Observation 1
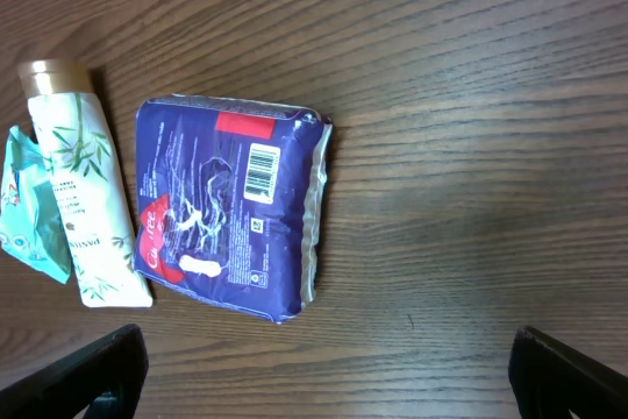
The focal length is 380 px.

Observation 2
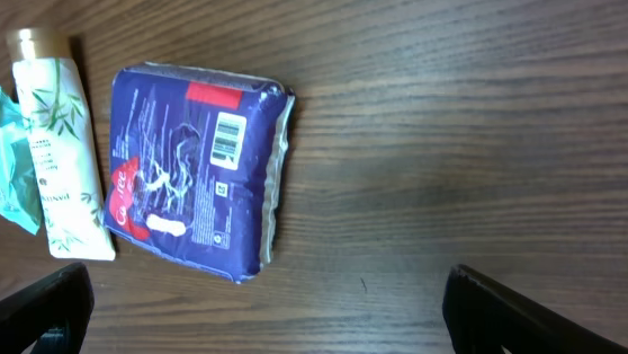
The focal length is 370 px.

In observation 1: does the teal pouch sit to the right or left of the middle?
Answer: left
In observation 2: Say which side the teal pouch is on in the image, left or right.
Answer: left
